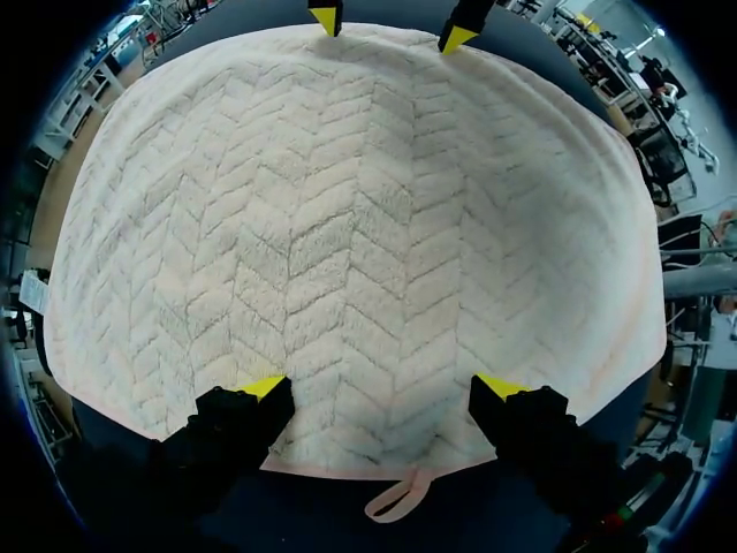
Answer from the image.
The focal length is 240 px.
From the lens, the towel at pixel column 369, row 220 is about 0.101 m away.
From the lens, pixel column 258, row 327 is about 0.092 m away.
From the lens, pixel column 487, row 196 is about 0.111 m away.
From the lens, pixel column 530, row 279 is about 0.112 m away.
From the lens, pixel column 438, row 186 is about 0.107 m away.
